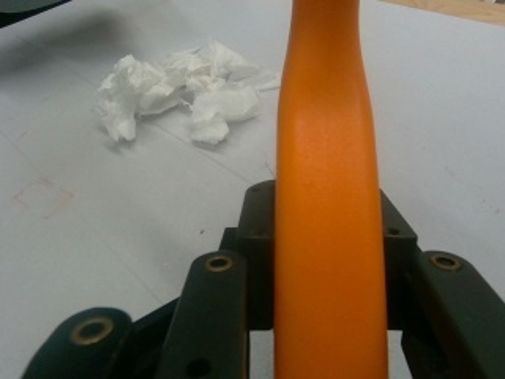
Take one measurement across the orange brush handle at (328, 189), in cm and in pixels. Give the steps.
Real span ≈ 2.2 cm
Edge pixels: (276, 189), (377, 189)
Span in the image = 377 − 276 = 101 px
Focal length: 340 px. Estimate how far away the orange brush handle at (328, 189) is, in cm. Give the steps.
Distance from the camera = focal length × real span / span in the image = 340 × 2.2 / 101 = 7.4 cm
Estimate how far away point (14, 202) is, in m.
0.248
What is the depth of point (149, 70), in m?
0.288
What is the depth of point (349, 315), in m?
0.066
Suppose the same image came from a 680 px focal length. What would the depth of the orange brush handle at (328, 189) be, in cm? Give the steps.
Distance from the camera = focal length × real span / span in the image = 680 × 2.2 / 101 = 14.8 cm
